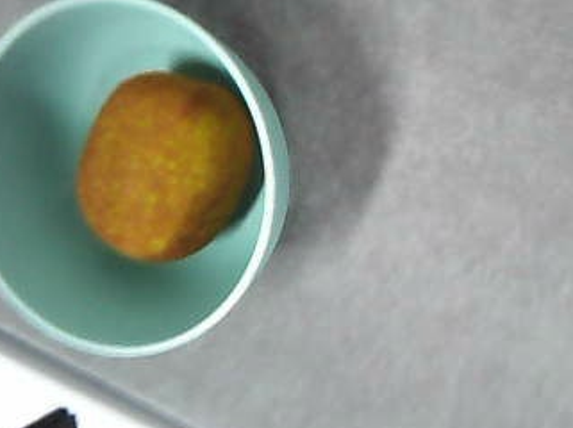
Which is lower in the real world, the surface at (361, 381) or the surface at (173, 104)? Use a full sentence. Of the surface at (361, 381) and the surface at (173, 104), the surface at (361, 381) is lower.
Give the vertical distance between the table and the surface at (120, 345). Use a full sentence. Measured up from the table, the surface at (120, 345) is at 55 millimetres.
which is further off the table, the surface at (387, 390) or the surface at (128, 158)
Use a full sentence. Of the surface at (387, 390) and the surface at (128, 158), the surface at (128, 158) is higher.
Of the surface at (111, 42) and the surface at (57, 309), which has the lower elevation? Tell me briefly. The one that's lower is the surface at (111, 42).
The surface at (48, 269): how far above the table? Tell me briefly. The surface at (48, 269) is 40 millimetres above the table.
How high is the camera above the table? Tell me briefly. The camera is 287 millimetres above the table.
